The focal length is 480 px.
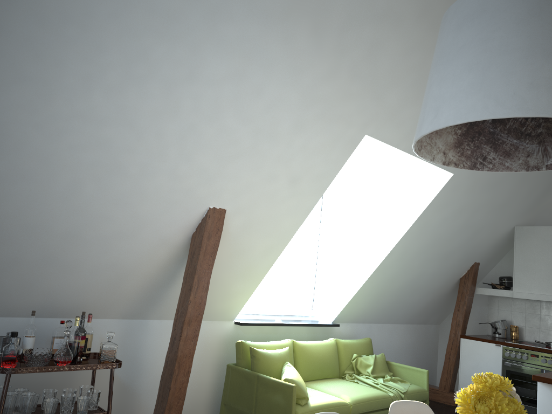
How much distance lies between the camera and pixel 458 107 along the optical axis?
1.54 m

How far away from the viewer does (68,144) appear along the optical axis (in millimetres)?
2688

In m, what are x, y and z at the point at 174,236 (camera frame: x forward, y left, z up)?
(3.51, 0.75, -0.22)

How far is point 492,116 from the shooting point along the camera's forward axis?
4.76ft

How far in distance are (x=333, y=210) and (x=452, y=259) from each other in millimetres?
1615

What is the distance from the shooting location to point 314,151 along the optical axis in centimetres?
362

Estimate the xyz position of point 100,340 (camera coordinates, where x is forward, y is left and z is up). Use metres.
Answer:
(3.70, 1.36, -1.04)

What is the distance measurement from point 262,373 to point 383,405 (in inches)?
48.5

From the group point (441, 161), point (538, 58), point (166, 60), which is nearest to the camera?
point (538, 58)

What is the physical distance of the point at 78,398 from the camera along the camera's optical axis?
3.10 meters

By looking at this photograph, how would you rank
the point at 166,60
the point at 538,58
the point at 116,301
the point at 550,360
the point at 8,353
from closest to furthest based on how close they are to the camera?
the point at 538,58, the point at 166,60, the point at 8,353, the point at 116,301, the point at 550,360

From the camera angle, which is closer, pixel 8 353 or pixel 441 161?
pixel 441 161

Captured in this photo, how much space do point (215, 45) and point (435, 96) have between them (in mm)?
1483

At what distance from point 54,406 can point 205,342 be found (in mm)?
1546

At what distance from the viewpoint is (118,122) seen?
108 inches

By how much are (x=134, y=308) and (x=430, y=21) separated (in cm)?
308

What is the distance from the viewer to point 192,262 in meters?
3.52

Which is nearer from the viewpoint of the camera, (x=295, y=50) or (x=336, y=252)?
(x=295, y=50)

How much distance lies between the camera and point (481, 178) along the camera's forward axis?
16.4 ft

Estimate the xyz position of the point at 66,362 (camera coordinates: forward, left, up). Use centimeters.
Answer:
(300, 132, -98)

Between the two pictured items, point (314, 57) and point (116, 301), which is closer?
point (314, 57)

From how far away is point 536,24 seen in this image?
1490 mm

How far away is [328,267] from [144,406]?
262 cm
